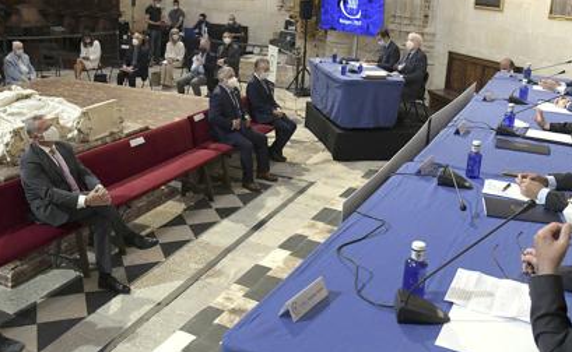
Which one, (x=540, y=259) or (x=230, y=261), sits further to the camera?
(x=230, y=261)

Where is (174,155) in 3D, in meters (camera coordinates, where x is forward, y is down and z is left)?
(6.70, -0.22, 1.21)

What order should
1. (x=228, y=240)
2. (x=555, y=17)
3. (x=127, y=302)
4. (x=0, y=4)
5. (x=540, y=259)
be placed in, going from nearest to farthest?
(x=540, y=259) < (x=127, y=302) < (x=228, y=240) < (x=555, y=17) < (x=0, y=4)

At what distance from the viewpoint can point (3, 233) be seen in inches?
181

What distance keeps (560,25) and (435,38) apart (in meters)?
2.80

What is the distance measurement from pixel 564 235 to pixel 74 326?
3.38m

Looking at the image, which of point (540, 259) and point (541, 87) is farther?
point (541, 87)

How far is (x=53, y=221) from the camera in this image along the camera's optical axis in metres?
4.69

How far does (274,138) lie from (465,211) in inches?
210

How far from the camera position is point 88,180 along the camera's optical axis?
5114mm

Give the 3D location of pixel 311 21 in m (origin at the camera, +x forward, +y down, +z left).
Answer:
(13.50, -3.34, -0.54)

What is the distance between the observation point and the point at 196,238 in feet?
19.5

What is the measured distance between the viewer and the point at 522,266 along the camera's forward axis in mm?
2944

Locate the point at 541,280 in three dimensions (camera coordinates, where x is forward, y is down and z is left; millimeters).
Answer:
(2261, 363, -893)

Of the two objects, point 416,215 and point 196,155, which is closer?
point 416,215

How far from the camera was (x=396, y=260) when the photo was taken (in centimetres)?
300

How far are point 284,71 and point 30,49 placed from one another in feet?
19.2

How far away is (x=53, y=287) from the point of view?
492 cm

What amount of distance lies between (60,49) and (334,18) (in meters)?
6.82

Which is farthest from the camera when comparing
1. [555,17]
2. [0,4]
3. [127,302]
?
[0,4]

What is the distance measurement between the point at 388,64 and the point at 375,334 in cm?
812

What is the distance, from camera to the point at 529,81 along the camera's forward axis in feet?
26.0

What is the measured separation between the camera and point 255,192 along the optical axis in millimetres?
7216
